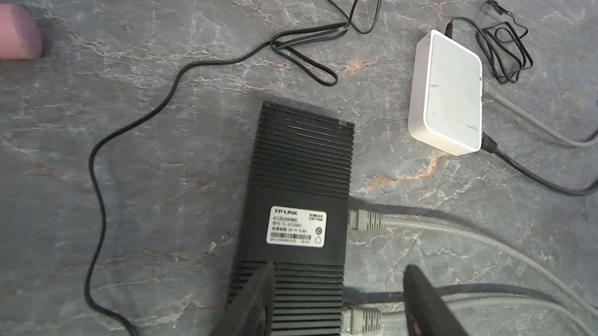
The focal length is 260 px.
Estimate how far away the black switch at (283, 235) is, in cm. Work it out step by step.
Real size ≈ 6.7 cm
Edge pixels: (238, 233), (346, 240)
Size in pixels = sqrt((346 - 238)^2 + (240 - 233)^2) = 108 px
Distance = focal length * real size / size in pixels = 260 * 6.7 / 108 = 16.1 cm
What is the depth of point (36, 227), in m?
0.132
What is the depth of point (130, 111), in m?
0.160
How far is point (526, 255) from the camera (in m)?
0.260
